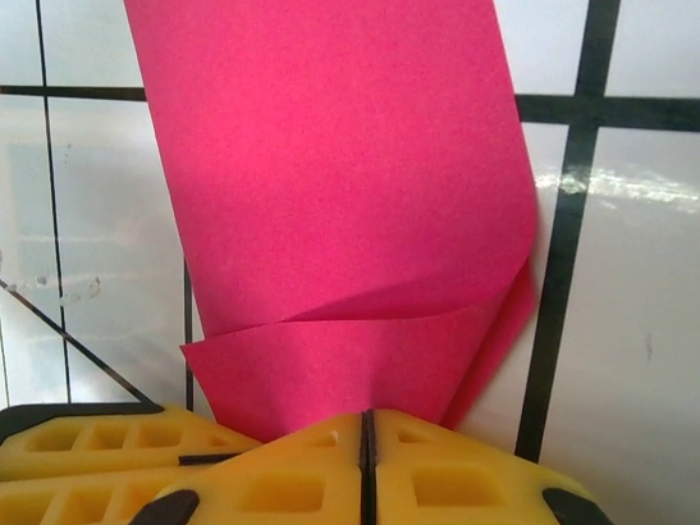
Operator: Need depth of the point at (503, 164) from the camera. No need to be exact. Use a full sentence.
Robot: The camera's distance to the point at (503, 164) comes out to 75 mm.
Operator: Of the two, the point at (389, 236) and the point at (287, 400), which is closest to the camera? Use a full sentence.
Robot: Measured from the camera, the closer of the point at (389, 236) and the point at (287, 400) is the point at (389, 236).
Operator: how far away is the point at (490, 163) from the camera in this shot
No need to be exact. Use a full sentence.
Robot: The point at (490, 163) sits 76 mm from the camera.
